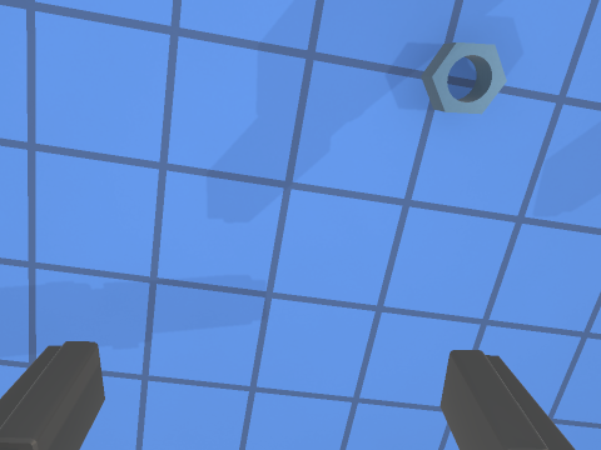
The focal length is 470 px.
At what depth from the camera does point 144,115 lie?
118 millimetres

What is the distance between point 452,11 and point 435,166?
3.9 centimetres

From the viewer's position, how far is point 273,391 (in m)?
0.15

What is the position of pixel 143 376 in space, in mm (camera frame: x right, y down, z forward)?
(-49, 47, 143)

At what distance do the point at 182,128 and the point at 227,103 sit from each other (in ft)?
0.04

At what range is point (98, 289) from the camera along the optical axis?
0.13m

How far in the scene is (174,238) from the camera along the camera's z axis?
0.13 meters

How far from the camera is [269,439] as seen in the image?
0.506 ft

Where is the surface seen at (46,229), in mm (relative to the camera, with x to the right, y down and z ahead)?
(-70, 1, 125)

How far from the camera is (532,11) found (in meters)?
0.12

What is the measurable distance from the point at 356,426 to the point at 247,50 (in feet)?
0.40

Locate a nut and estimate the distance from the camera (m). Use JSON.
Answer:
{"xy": [483, 78], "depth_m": 0.118}

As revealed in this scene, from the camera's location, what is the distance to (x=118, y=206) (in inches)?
4.91

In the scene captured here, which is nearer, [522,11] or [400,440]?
[522,11]

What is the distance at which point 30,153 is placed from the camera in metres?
0.12

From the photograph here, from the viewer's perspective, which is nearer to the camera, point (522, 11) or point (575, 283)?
point (522, 11)

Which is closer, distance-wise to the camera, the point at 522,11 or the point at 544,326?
the point at 522,11

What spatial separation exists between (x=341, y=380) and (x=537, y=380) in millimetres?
65
